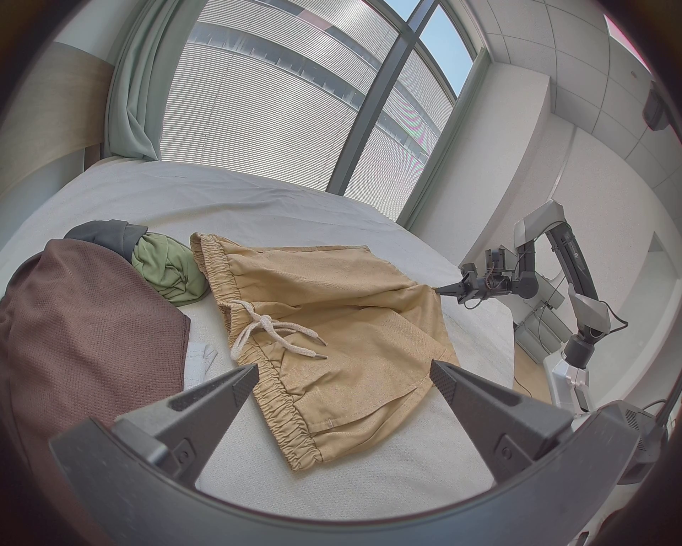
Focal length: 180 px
From the camera's point of view, is point [388, 297] or point [414, 214] farther away? Answer in a sentence.
=> My answer is point [414, 214].
From the camera's point of view, is point [317, 131] or point [217, 212] farther away? Answer in a sentence.
=> My answer is point [317, 131].
From the camera's point of view, is point [304, 121] or point [415, 134] farther away? Answer in a sentence.
=> My answer is point [415, 134].
Give me the range from the camera to point [358, 218]. No need to be exact. Tell me briefly.
=> 95 cm or so.
what's the real distance point [304, 121] to point [217, 212]
No need to be exact. Tell me briefly.
=> Looks like 106 cm.
